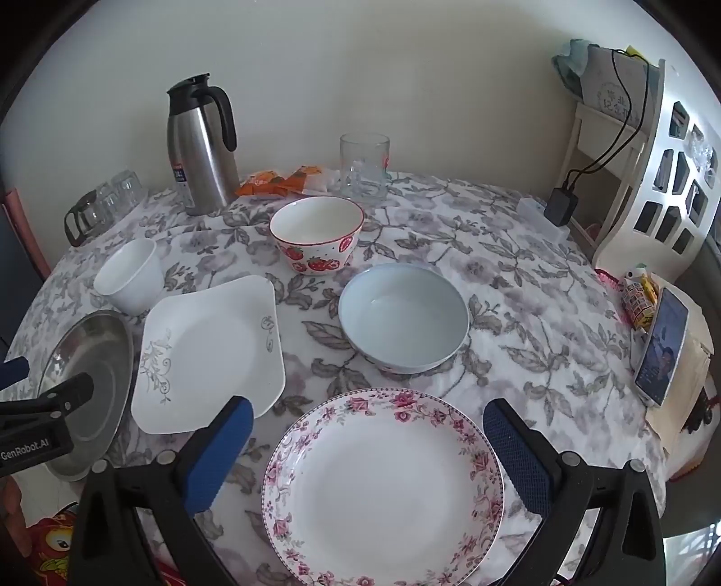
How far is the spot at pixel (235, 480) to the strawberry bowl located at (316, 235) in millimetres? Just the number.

323

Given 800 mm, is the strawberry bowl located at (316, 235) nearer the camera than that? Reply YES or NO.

YES

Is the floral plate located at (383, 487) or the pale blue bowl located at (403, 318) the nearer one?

floral plate

